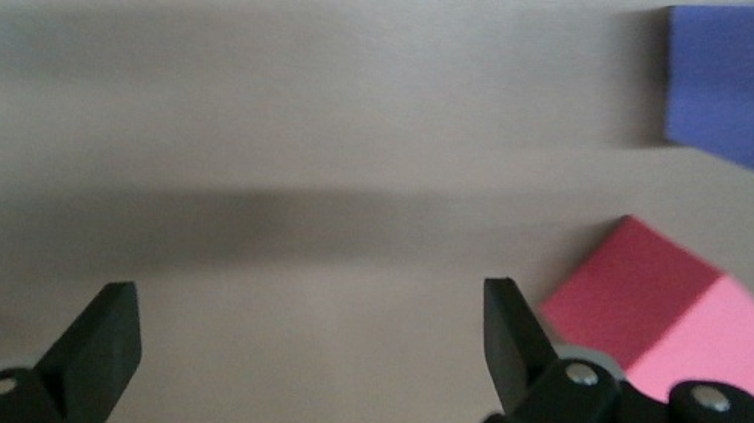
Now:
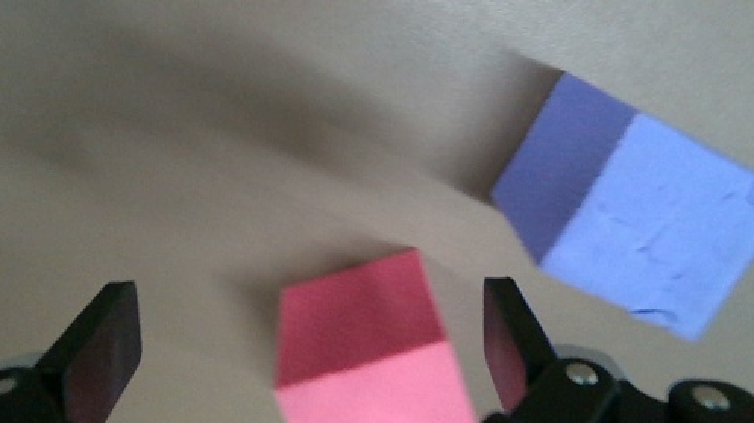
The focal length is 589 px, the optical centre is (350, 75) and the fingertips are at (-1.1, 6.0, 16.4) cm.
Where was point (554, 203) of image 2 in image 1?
[742, 116]
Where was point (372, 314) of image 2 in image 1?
[639, 287]
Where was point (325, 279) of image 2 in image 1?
[574, 280]
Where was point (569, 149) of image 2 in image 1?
[725, 66]
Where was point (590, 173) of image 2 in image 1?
out of view
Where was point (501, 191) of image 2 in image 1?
[677, 130]
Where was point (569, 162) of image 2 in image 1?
[733, 77]
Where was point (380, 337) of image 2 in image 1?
[662, 301]
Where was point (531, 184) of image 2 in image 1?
[705, 110]
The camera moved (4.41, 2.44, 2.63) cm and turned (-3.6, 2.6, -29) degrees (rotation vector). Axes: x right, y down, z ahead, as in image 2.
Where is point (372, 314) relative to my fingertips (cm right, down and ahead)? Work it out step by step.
Match in image 1: (639, 287)
Lens distortion: small
Without the rotation = (639, 287) rotated by (3.6, -2.6, 29) degrees = (478, 346)
Parallax in x = 478 − 372 = 106 px
Pixels from centre = 478 − 350 = 128 px
Depth = (focal length × move right − pixels from centre × move ahead) / parallax = (589 × 4.41 − 128 × 2.63) / 106 = (2597.49 − 336.64) / 106 = 2260.85 / 106 = 21.3 cm
Right of the camera = (x − centre x) × depth / focal length = (372 − 350) × 21.3 / 589 = 0.8 cm
Down from the camera = (y − centre y) × depth / focal length = (314 − 75) × 21.3 / 589 = 8.6 cm
From the fingertips = (right, down, depth) − fingertips = (0.8, 8.6, 21.3) − (-1.1, 6.0, 16.4) = (1.9, 2.6, 4.9) cm
Between the fingers? no
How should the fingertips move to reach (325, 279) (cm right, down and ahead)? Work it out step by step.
Match in image 1: (574, 280)
Lens distortion: small
Without the rotation = (574, 280) rotated by (3.6, -2.6, 29) degrees = (427, 311)
Parallax in x = 427 − 325 = 102 px
Pixels from centre = 427 − 350 = 77 px
Depth = (focal length × move right − pixels from centre × move ahead) / parallax = (589 × 4.41 − 77 × 2.63) / 102 = (2597.49 − 202.51) / 102 = 2394.98 / 102 = 23.5 cm
Right of the camera = (x − centre x) × depth / focal length = (325 − 350) × 23.5 / 589 = -1.0 cm
Down from the camera = (y − centre y) × depth / focal length = (279 − 75) × 23.5 / 589 = 8.1 cm
From the fingertips = (right, down, depth) − fingertips = (-1.0, 8.1, 23.5) − (-1.1, 6.0, 16.4) = (0.1, 2.1, 7.1) cm
Between the fingers? no
